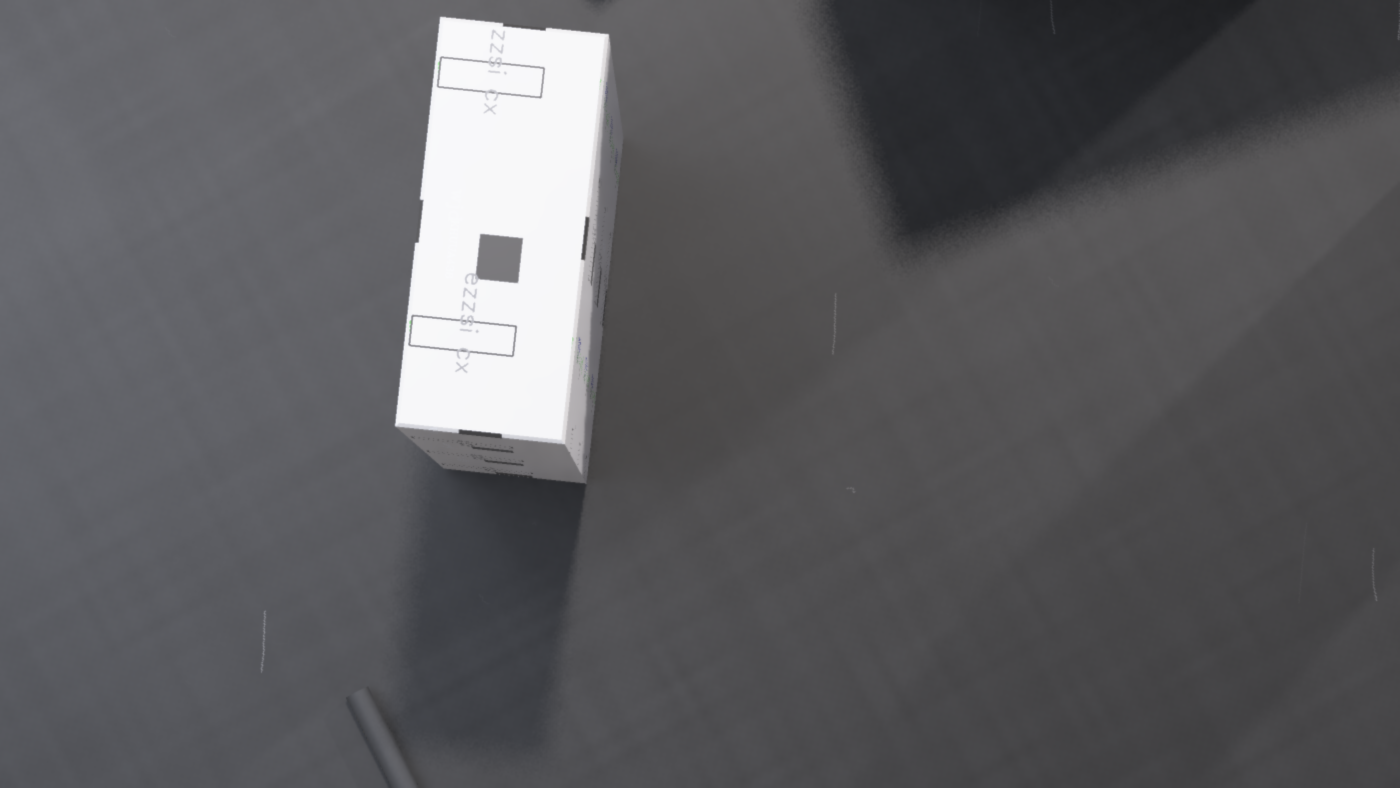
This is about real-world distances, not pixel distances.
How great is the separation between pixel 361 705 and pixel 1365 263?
0.271 meters

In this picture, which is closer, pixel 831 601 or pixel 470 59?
pixel 470 59

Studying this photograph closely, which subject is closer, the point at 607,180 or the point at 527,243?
the point at 527,243

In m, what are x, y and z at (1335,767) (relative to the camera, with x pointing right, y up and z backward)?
(0.156, -0.092, -1.062)

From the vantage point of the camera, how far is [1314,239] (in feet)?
3.513

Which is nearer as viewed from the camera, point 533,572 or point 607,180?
point 607,180

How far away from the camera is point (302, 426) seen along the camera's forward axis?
1.068 m

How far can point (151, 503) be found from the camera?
1066mm

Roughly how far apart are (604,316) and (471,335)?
6.79 inches

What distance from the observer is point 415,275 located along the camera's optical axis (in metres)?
0.900

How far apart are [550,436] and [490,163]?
0.192ft

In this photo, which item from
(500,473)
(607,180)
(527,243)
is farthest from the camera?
(500,473)

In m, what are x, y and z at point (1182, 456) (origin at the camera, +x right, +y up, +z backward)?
(0.119, -0.015, -1.067)

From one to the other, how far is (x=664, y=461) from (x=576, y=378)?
0.472 ft

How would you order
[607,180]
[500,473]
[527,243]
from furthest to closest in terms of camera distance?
[500,473] → [607,180] → [527,243]

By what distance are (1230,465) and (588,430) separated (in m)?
0.161

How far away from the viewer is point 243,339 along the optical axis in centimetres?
106.9

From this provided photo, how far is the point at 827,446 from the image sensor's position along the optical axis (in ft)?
3.501

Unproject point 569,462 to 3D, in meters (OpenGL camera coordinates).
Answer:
(-0.029, -0.015, -0.972)

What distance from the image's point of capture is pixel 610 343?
1069 millimetres

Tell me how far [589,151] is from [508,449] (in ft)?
0.256

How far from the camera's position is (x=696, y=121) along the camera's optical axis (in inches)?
42.24

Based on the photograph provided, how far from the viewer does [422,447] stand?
3.197 feet
